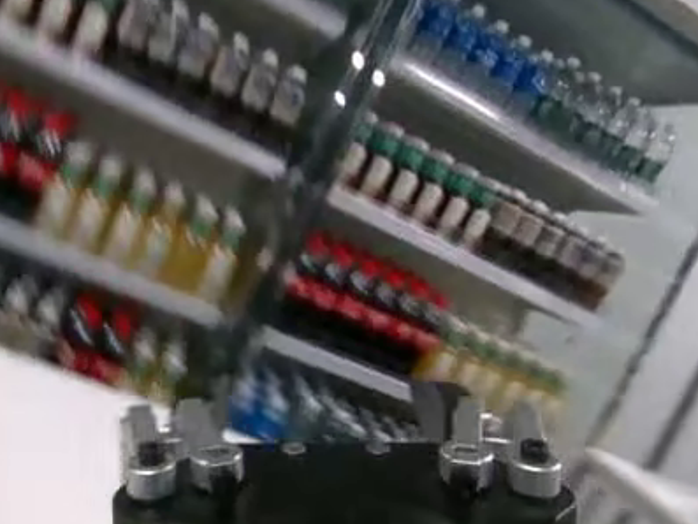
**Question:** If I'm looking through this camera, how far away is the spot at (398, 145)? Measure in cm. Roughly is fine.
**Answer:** 139 centimetres.

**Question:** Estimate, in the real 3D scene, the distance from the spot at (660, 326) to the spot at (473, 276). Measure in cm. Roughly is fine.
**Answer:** 50 centimetres.

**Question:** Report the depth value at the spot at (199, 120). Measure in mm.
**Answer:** 1181 millimetres.

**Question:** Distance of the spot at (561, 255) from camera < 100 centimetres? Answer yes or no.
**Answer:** No.

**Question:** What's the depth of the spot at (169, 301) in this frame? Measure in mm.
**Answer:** 1216 millimetres.

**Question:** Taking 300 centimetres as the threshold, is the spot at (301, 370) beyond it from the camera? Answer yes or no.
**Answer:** No.

